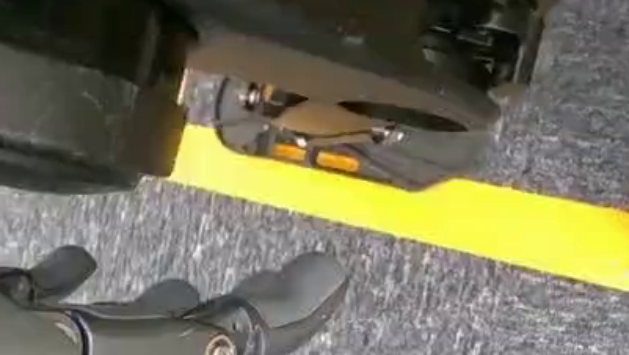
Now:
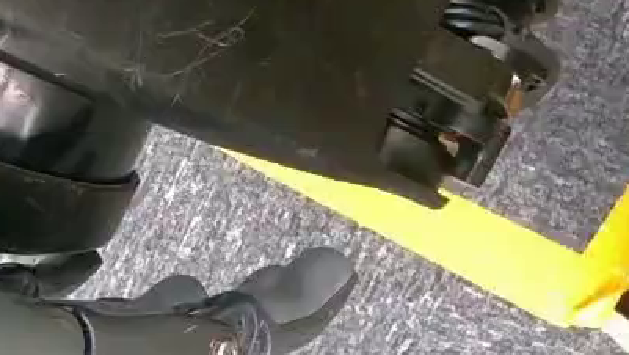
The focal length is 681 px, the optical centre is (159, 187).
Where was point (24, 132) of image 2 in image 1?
moved
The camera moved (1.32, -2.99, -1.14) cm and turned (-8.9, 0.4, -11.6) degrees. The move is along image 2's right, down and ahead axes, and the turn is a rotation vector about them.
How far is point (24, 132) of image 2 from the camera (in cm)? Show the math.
In image 1: it moved, so can't triangulate
Depth by eye ≈ 12.2 cm
